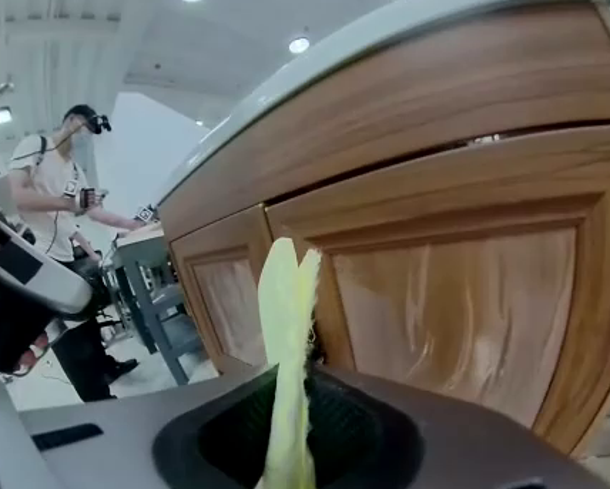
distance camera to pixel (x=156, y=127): 117.4 inches.
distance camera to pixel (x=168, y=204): 12.8 inches.
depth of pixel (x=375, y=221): 5.5 inches.
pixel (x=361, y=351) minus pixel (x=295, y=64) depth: 1.7 inches.
